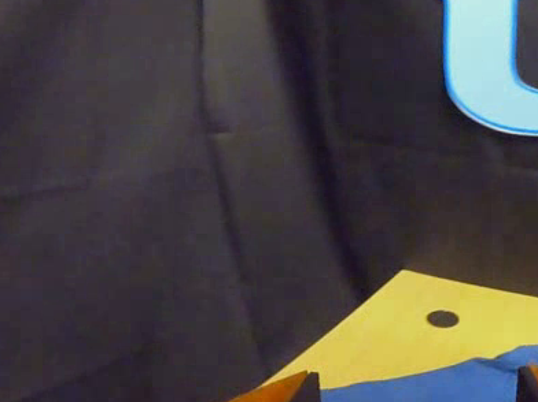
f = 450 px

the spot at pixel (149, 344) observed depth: 85.9 cm
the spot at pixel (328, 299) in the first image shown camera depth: 100.9 cm
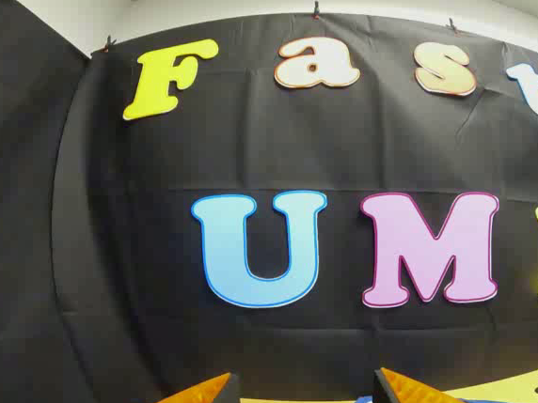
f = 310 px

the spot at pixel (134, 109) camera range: 87.0 cm
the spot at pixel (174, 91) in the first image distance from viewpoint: 81.6 cm
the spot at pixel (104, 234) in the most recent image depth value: 78.2 cm
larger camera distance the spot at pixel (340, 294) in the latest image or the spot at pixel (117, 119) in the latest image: the spot at pixel (117, 119) in the latest image
